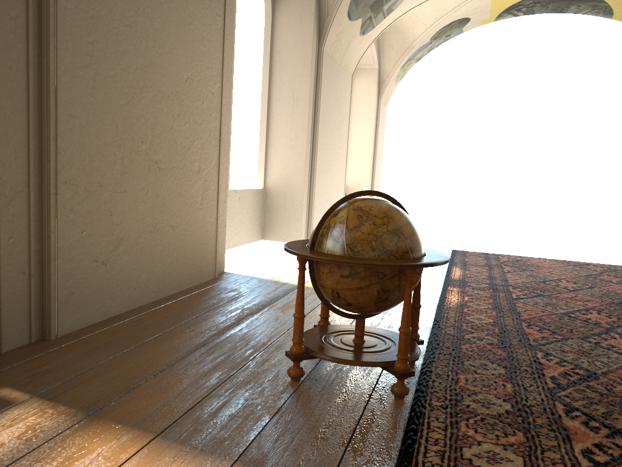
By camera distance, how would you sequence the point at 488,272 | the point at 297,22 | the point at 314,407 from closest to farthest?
1. the point at 314,407
2. the point at 488,272
3. the point at 297,22

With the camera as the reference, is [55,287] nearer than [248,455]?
No

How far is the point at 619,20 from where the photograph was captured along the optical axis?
1803 centimetres

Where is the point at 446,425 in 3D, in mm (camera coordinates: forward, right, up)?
(3376, 847, -1138)

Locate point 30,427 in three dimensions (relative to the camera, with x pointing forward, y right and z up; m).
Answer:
(3.11, -1.62, -1.05)

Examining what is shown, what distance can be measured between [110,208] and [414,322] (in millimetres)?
3062

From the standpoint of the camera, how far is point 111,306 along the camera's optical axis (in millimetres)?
5372

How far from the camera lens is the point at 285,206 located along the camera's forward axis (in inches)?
462

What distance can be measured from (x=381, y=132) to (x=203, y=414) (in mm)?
17706

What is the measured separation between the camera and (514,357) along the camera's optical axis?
4.81 meters

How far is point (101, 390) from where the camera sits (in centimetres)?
366

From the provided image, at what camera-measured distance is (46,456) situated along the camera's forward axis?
111 inches

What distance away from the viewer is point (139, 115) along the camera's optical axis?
5519 millimetres

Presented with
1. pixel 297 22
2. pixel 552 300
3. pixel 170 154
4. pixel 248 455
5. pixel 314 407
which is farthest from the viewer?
pixel 297 22

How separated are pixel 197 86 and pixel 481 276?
534 cm

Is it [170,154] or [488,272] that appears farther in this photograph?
[488,272]

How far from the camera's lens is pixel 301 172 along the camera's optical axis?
1156 centimetres

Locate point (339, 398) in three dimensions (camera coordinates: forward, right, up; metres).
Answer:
(3.76, 0.20, -1.08)

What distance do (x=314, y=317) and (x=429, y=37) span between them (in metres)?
15.0

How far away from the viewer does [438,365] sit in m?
4.49

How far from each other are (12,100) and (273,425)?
122 inches

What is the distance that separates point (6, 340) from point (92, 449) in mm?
1865
